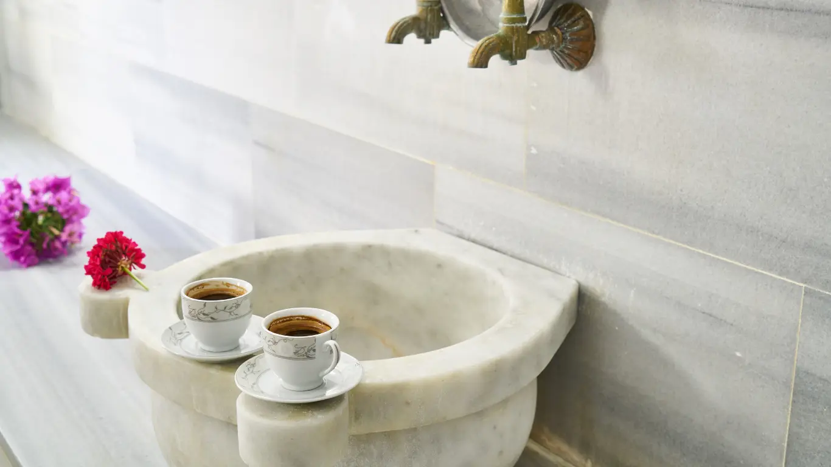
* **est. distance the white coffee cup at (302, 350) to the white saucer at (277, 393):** 0.05 m
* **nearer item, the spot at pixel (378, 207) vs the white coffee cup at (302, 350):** the white coffee cup at (302, 350)
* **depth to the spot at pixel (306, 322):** 1.14 m
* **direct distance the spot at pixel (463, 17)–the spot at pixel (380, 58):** 0.23 m
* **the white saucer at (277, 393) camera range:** 1.12 m
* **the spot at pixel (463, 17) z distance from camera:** 1.36 m
